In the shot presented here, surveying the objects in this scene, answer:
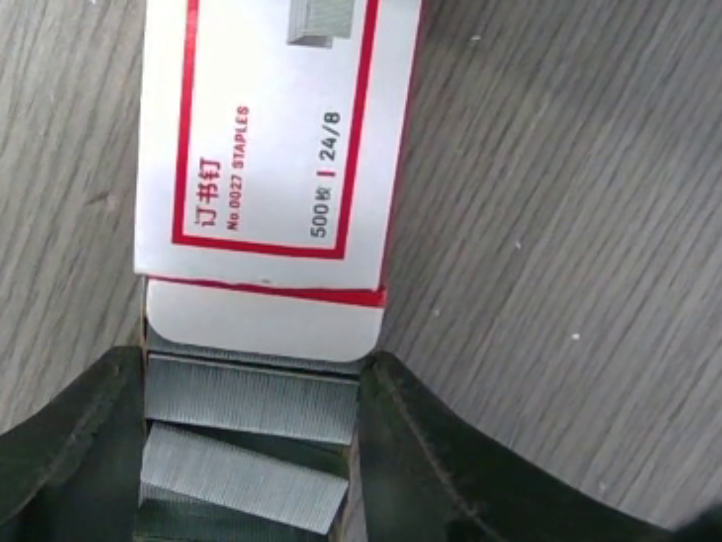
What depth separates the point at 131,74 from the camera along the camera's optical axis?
13.1 cm

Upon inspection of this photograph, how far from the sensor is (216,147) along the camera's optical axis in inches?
4.87

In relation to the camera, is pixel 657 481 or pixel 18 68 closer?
pixel 18 68

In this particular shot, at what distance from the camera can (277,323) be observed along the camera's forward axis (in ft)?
0.445

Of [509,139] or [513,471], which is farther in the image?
[509,139]

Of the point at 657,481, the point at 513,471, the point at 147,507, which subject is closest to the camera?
the point at 513,471

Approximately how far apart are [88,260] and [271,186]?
3.7 centimetres

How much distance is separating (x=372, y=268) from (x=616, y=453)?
6.6 centimetres

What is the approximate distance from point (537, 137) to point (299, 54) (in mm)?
44

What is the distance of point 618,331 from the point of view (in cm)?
15.8

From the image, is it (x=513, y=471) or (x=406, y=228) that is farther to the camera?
(x=406, y=228)

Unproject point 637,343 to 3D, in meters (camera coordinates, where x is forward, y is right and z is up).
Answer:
(0.159, 0.049, -0.013)

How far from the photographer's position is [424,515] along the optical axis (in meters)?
0.082

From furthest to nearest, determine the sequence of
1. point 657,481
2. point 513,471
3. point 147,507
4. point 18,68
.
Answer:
point 657,481
point 147,507
point 18,68
point 513,471

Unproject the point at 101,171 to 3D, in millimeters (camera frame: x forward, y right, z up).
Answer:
(135, -42, 16)

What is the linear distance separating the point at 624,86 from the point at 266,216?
62 millimetres

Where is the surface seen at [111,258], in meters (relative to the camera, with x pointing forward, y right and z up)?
(0.140, -0.042, 0.002)

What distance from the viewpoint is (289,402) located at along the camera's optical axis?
0.143 meters

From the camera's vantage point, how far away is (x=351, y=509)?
0.164m

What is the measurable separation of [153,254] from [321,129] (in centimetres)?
3.2

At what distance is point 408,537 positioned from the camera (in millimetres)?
88

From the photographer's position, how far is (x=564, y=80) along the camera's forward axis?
14.0 cm

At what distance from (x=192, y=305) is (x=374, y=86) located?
0.044 meters
